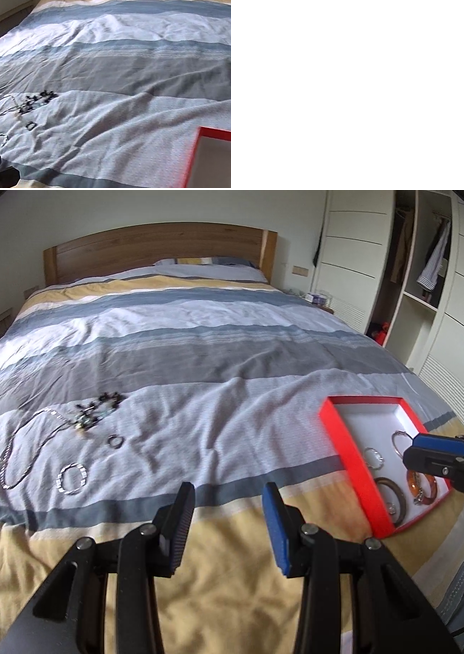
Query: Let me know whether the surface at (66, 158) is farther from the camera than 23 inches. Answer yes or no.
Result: no
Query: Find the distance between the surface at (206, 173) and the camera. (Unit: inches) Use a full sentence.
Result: From where the picture was taken, the surface at (206, 173) is about 9.0 inches away.
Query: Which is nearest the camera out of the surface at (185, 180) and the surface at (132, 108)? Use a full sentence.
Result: Comparing how far the surface at (185, 180) and the surface at (132, 108) are from the camera, the nearer is the surface at (185, 180).
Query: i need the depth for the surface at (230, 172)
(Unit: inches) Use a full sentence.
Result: The image puts the surface at (230, 172) at a depth of 8.8 inches.
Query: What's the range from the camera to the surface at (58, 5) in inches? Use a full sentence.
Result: The estimated depth of the surface at (58, 5) from the camera is 52.4 inches.
